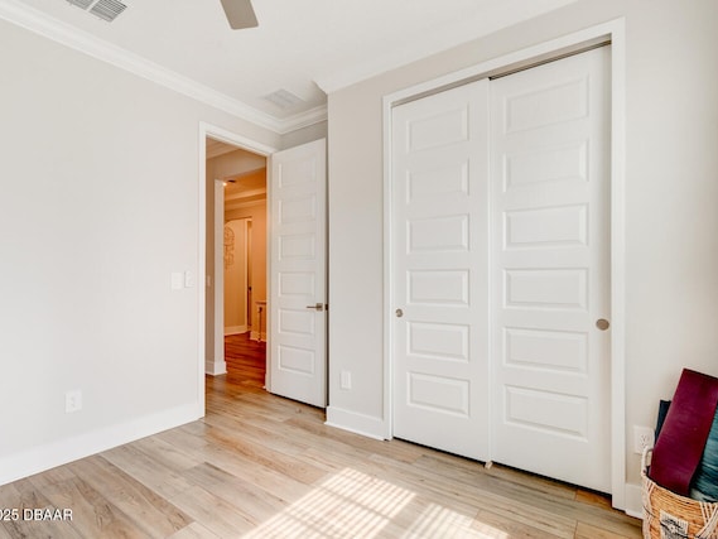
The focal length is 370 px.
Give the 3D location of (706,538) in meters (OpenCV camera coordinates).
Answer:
(1.26, 0.97, 1.28)

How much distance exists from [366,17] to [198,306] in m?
2.44

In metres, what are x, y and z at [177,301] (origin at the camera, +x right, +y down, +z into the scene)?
(-1.42, 0.25, 2.97)

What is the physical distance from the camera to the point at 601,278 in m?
1.86

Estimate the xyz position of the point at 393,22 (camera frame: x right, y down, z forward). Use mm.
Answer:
(213, -1517, 2258)

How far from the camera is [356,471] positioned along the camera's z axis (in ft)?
7.21

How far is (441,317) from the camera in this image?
2.41 meters

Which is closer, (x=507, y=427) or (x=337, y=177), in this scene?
(x=507, y=427)

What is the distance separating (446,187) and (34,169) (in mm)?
2472

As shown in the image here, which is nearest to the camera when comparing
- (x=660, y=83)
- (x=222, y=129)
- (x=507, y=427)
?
(x=660, y=83)

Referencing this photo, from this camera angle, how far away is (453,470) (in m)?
2.18

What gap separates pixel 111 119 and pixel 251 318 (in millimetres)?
5358

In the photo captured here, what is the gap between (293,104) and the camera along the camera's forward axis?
3368mm

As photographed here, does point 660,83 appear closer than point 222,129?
Yes

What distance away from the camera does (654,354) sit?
5.57 feet

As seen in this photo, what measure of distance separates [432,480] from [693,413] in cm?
129

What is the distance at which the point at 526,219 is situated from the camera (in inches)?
81.9

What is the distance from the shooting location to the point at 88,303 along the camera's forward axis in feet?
8.14

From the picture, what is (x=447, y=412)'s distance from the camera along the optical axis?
2375 mm

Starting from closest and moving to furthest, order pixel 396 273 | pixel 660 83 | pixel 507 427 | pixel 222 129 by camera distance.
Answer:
pixel 660 83 < pixel 507 427 < pixel 396 273 < pixel 222 129

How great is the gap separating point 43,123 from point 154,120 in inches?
27.0

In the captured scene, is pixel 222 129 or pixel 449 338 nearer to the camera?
pixel 449 338

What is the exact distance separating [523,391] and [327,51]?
256 centimetres
